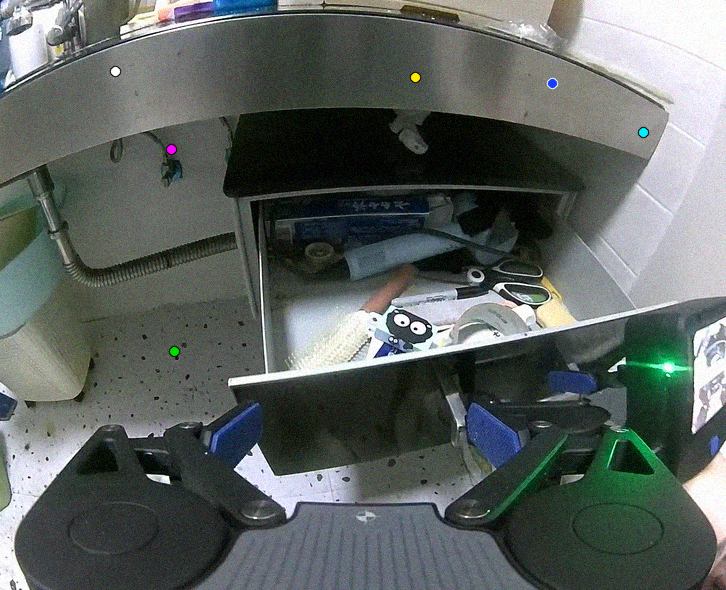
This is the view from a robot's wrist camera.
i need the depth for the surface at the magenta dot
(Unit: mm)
about 674 millimetres

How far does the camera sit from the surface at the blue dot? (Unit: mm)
about 231 millimetres

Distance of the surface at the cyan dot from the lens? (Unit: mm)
about 278 millimetres

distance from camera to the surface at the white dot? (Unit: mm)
about 155 millimetres

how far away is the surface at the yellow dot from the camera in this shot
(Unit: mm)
about 219 millimetres

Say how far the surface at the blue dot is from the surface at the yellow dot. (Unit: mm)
about 125 millimetres

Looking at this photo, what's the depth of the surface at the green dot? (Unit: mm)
about 951 millimetres

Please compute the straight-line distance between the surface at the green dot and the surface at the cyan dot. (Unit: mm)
about 1165 millimetres

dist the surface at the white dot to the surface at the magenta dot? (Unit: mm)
about 614 millimetres

